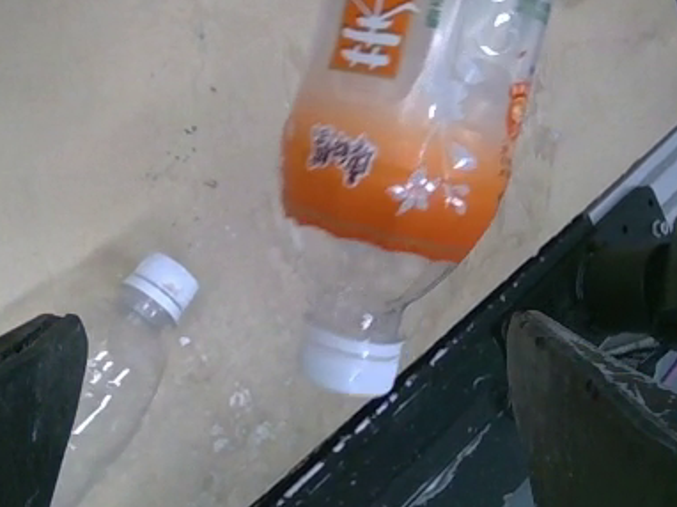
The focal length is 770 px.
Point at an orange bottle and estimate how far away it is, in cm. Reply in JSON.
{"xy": [406, 114], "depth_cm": 19.1}
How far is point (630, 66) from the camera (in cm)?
61.9
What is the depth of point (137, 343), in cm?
38.4
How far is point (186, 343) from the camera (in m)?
0.398
